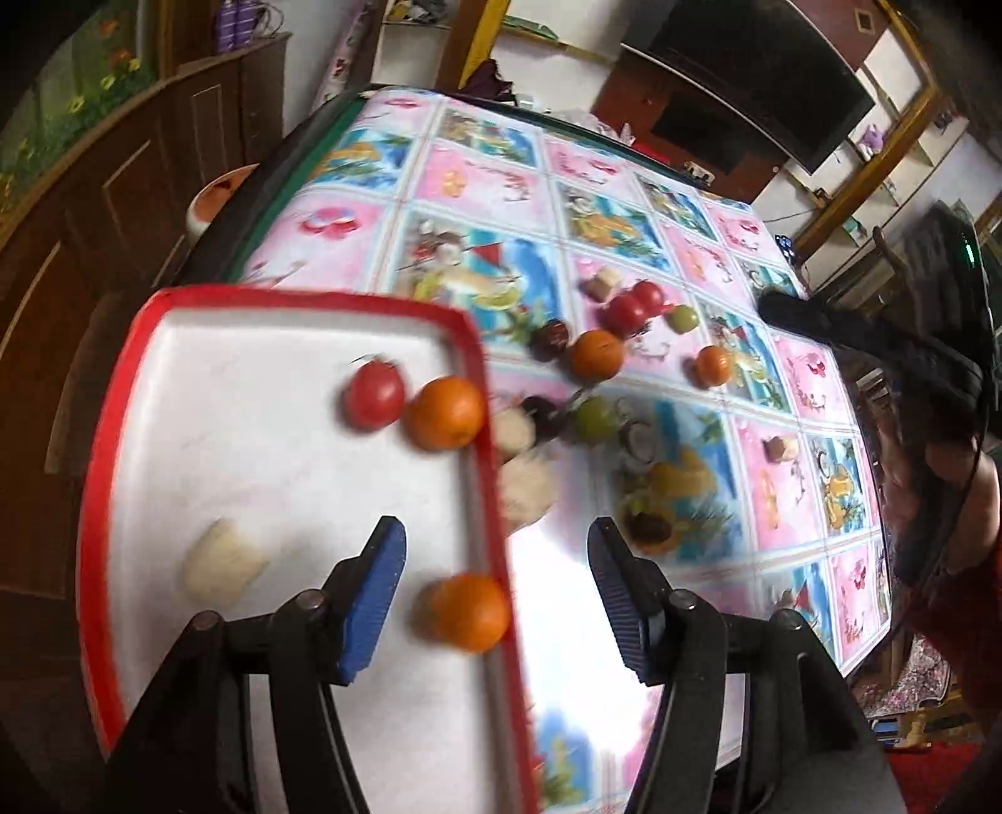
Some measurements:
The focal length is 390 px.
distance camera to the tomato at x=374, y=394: 17.1 cm
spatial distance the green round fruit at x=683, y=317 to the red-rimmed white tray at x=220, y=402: 34.7 cm
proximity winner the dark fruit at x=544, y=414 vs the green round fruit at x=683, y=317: the dark fruit
